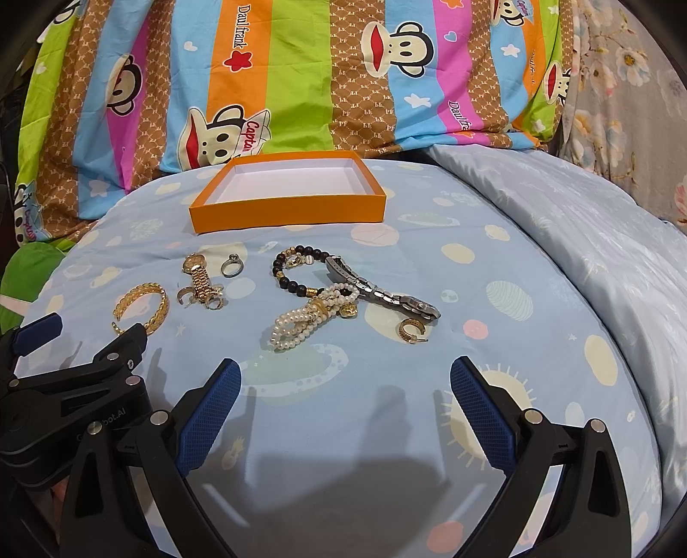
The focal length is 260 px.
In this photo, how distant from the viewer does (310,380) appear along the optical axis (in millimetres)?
144

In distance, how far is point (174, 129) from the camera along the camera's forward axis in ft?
1.40

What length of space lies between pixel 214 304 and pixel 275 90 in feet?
1.71

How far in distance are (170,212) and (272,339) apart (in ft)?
0.91

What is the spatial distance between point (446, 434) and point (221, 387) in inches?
4.49

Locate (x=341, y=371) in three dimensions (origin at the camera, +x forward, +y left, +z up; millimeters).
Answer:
(150, 2, -48)

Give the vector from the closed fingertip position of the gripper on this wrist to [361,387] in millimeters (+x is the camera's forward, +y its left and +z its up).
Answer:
(13, -8, -19)

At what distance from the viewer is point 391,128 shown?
1.577ft

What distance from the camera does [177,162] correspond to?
17.97 inches

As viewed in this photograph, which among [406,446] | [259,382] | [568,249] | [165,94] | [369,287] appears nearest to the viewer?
[406,446]

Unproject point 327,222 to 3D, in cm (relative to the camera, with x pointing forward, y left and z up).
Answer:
(27.2, 1.9, 6.9)

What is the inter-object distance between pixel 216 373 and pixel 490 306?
19.5 cm

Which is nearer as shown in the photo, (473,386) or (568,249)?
(473,386)

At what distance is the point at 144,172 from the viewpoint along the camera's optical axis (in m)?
0.44

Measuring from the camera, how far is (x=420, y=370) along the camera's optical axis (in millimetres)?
150

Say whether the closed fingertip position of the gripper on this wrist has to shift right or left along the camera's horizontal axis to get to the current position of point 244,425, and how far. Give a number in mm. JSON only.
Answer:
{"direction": "left", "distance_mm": 55}

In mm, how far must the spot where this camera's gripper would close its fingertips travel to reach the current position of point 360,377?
24

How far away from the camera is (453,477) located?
0.10 m

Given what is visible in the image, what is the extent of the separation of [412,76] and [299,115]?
308 millimetres

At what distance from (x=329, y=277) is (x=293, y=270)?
3.0 centimetres

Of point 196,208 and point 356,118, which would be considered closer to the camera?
point 196,208

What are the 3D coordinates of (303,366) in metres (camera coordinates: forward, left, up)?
(0.151, 0.024, -0.045)

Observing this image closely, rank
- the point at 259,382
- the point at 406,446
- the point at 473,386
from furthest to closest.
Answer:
the point at 259,382 → the point at 406,446 → the point at 473,386

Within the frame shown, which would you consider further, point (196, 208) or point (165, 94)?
point (165, 94)

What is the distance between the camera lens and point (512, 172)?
0.40 meters

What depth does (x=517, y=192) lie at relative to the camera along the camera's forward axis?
32.3cm

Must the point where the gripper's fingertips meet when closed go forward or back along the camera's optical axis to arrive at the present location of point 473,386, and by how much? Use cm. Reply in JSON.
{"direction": "back", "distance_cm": 4.1}
